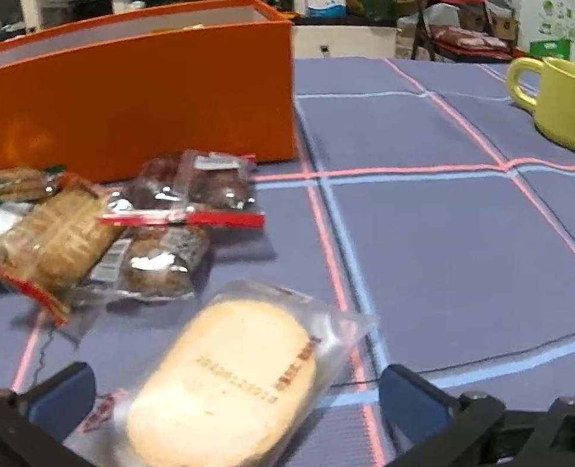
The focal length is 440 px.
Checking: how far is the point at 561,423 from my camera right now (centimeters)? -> 7.1 centimeters
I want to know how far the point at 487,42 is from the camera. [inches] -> 50.5 inches
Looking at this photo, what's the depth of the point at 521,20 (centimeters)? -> 150.9 centimeters
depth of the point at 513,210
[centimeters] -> 27.1 centimeters
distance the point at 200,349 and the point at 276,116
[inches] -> 7.2 inches
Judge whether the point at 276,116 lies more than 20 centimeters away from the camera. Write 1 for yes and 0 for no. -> 1
